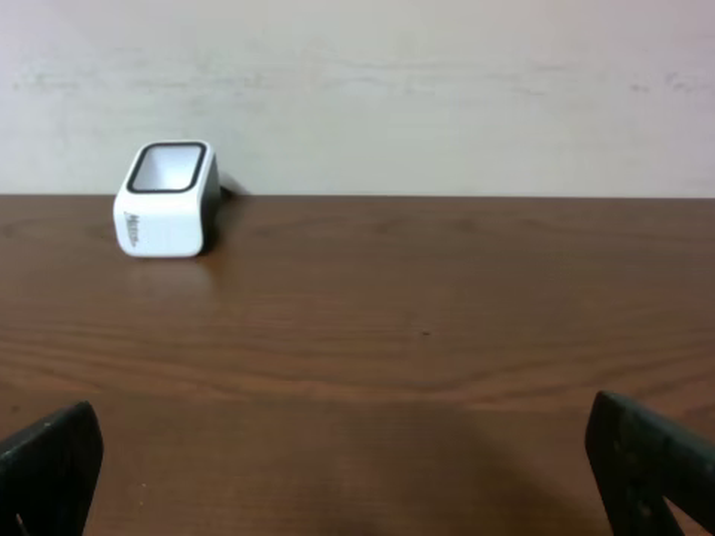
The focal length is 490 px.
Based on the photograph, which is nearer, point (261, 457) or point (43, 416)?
point (261, 457)

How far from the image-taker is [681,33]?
0.497 m

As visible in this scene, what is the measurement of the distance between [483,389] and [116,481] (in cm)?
23.4

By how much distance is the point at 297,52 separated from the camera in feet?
1.727

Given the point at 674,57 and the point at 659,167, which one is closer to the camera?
the point at 674,57

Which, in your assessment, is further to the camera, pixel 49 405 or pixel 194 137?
pixel 194 137

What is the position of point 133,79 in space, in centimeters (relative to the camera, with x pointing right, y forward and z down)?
(-26.3, 55.0, -22.1)

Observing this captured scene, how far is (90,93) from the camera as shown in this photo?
56.1 centimetres

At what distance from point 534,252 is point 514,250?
18 mm

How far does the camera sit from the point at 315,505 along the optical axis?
0.257 m

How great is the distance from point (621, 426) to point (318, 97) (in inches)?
20.57

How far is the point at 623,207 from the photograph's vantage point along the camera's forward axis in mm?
572

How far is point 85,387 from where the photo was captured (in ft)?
1.089

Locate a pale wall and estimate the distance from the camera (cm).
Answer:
(461, 75), 52.9 cm

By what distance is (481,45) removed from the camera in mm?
512

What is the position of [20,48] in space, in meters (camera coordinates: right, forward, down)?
(-0.393, 0.538, -0.256)

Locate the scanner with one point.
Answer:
[167,200]

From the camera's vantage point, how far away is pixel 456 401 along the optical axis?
32.0 cm

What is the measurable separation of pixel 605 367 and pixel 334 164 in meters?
0.374
